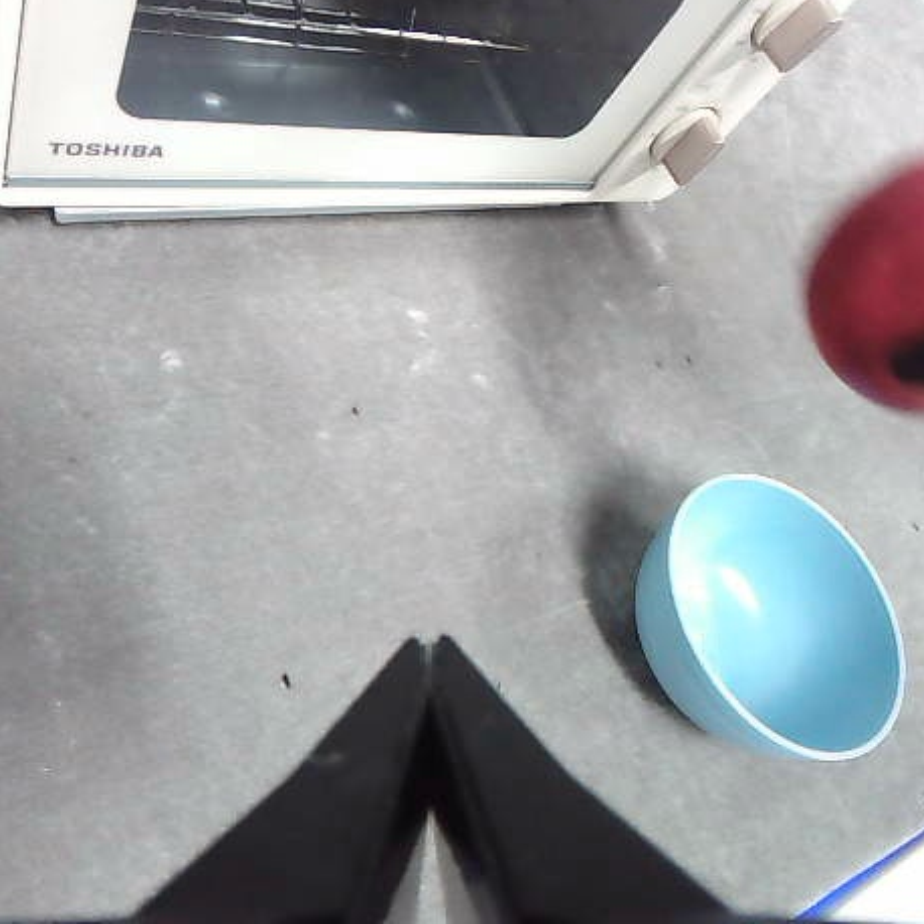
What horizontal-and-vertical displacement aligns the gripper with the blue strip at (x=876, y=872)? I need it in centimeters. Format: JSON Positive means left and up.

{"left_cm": -19.5, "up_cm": -24.9}

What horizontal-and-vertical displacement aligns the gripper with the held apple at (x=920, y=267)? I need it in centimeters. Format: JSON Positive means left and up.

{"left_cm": -12.0, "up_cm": 3.2}

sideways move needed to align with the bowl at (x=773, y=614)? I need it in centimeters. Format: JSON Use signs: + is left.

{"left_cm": -15.9}

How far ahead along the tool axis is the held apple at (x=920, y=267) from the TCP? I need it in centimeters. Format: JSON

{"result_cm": 12.3}

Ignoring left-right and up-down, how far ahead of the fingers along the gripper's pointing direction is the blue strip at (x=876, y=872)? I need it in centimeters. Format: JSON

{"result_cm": 20.8}

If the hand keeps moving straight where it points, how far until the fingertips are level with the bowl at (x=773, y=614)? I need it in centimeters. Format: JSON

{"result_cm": 27.0}

